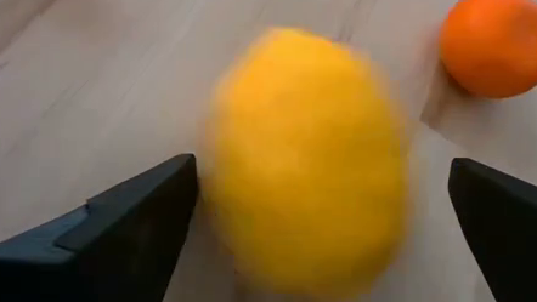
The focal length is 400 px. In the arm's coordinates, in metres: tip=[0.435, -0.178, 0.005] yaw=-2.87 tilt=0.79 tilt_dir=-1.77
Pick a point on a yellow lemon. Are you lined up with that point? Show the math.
Yellow lemon: at (305, 182)
Spot straight below the gripper: (331, 176)
Offset right in the image: about -0.019 m
Offset up in the image: about -0.006 m
Image right, in the arm's axes = (cos(yaw), sin(yaw)) = (cos(-2.87), sin(-2.87)) = (-0.963, -0.268)
Image up, in the arm's axes = (-sin(yaw), cos(yaw)) = (0.268, -0.963)
Move = offset right * image right + offset up * image up = -0.019 * (-0.963, -0.268) + (-0.006) * (0.268, -0.963) = (0.017, 0.011) m
Target = tip + move = (0.435, -0.178) + (0.017, 0.011) = (0.452, -0.167) m
Length of the move = sqrt(0.017^2 + 0.011^2) = 0.02025 m
Lined up (within 0.02 m)? 0.02025 >= 0.02, so no
